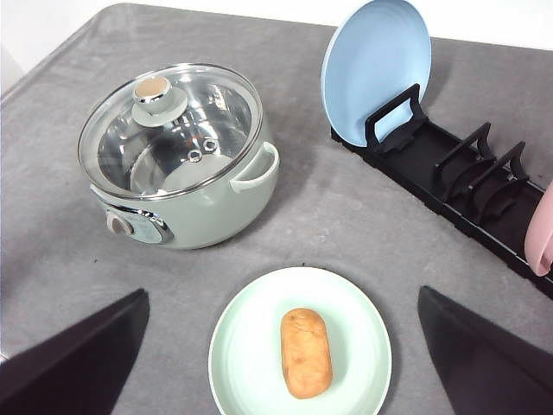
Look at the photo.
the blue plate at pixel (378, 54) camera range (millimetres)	556
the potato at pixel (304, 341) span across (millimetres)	49
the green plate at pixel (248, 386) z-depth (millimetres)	432
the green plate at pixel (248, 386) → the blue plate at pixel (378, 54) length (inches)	18.3
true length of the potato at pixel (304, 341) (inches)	3.4
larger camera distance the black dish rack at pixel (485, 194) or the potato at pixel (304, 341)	black dish rack
